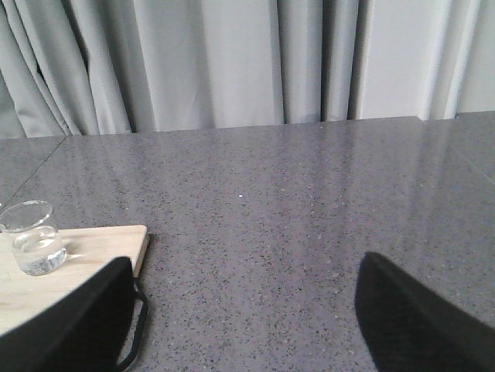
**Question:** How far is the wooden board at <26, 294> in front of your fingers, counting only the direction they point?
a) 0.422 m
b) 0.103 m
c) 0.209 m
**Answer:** c

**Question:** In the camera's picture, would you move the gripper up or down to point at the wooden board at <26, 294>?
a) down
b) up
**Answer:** a

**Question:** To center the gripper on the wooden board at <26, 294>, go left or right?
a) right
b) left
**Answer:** b

